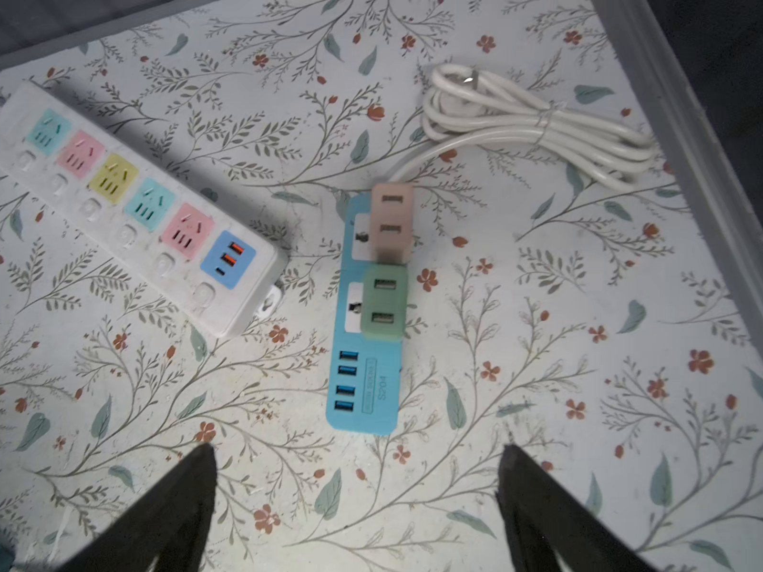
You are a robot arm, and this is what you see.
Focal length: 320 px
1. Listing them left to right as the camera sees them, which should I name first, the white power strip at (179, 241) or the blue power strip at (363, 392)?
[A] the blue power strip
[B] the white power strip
B
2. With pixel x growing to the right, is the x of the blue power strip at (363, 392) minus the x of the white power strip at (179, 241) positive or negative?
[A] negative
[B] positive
B
